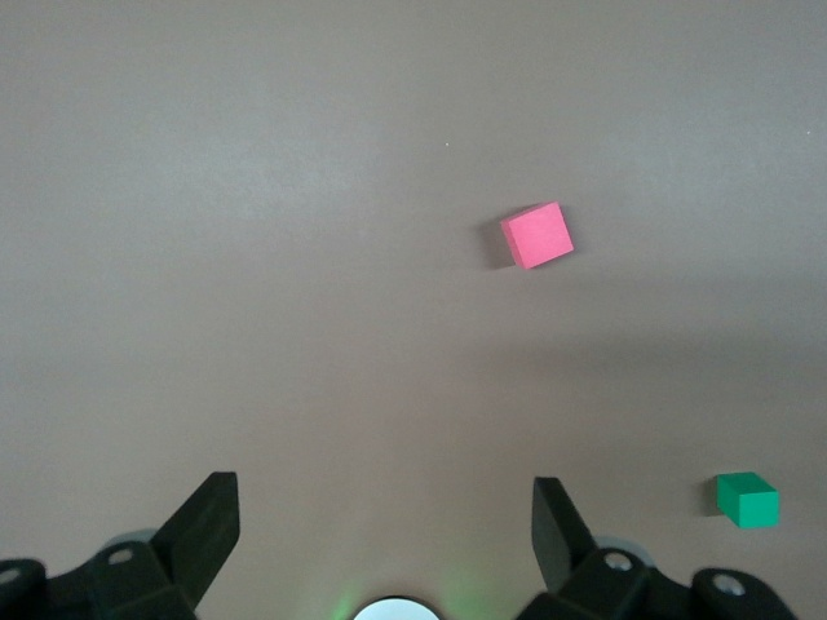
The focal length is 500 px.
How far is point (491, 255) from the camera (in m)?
0.631
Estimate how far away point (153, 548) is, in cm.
11.4
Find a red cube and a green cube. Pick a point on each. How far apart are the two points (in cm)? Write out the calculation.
Red cube: at (539, 235), depth ~ 56.7 cm
Green cube: at (750, 499), depth ~ 63.6 cm
Gap across the image ~ 43.5 cm
Depth gap = 63.6 - 56.7 = 6.9 cm
Distance = sqrt(gap across the image**2 + depth gap**2) = sqrt(43.5**2 + 6.9**2) = 44.0 cm
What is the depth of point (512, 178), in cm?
61.3
